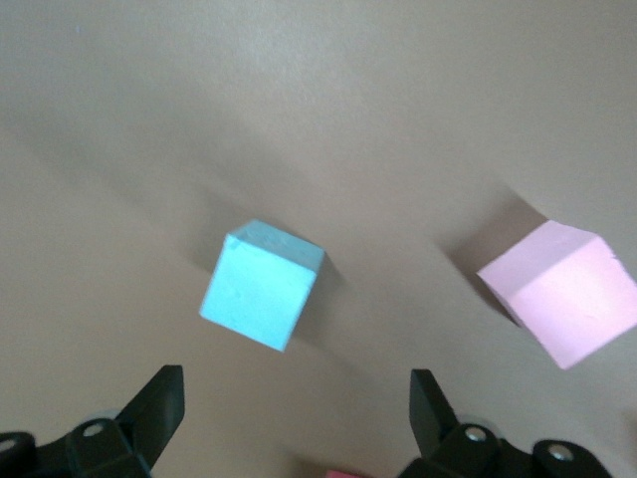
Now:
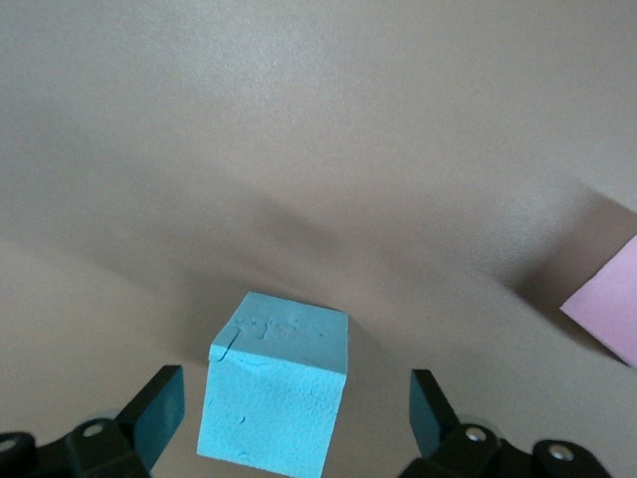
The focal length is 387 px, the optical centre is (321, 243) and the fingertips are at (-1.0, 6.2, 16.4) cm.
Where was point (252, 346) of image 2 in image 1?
[254, 242]
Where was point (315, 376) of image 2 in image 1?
[294, 270]
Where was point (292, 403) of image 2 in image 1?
[274, 287]
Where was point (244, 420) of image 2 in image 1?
[239, 295]
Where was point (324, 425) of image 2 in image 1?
[293, 307]
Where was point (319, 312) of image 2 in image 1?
[304, 243]
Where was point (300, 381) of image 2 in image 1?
[283, 272]
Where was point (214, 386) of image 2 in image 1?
[222, 265]
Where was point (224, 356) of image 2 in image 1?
[233, 243]
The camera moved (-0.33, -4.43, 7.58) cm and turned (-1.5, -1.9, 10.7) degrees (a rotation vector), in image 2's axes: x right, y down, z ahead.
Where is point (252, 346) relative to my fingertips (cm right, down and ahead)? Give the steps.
Match in image 1: (254, 242)
Lens distortion: small
Corrected for the turn = (254, 242) rotated by (1.5, 1.9, -10.7) degrees = (267, 243)
Shift in y = 243 − 346 = -103 px
Pixels from centre = 243 − 243 = 0 px
Depth = (focal length × move down − pixels from centre × move ahead) ÷ shift = (387 × (-4.43) − 0 × 7.58) ÷ (-103) = (-1714.41 − 0) ÷ (-103) = -1714.41 ÷ (-103) = 16.6 cm
Right of the camera = (x − centre x) × depth ÷ focal length = (252 − 321) × 16.6 ÷ 387 = -3.0 cm
Down from the camera = (y − centre y) × depth ÷ focal length = (346 − 243) × 16.6 ÷ 387 = 4.4 cm
Offset = (right, down, depth) − fingertips = (-3.0, 4.4, 16.6) − (-1.0, 6.2, 16.4) = (-2.0, -1.8, 0.2) cm
Between the fingers? no
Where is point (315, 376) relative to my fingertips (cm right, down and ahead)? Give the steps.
Match in image 1: (294, 270)
Lens distortion: small
Corrected for the turn = (294, 270) rotated by (1.5, 1.9, -10.7) degrees = (311, 263)
Shift in y = 263 − 376 = -113 px
Pixels from centre = 263 − 243 = 20 px
Depth = (focal length × move down − pixels from centre × move ahead) ÷ shift = (387 × (-4.43) − 20 × 7.58) ÷ (-113) = (-1714.41 − 151.6) ÷ (-113) = -1866.01 ÷ (-113) = 16.5 cm
Right of the camera = (x − centre x) × depth ÷ focal length = (315 − 321) × 16.5 ÷ 387 = -0.3 cm
Down from the camera = (y − centre y) × depth ÷ focal length = (376 − 243) × 16.5 ÷ 387 = 5.7 cm
Offset = (right, down, depth) − fingertips = (-0.3, 5.7, 16.5) − (-1.0, 6.2, 16.4) = (0.7, -0.5, 0.1) cm
Between the fingers? yes
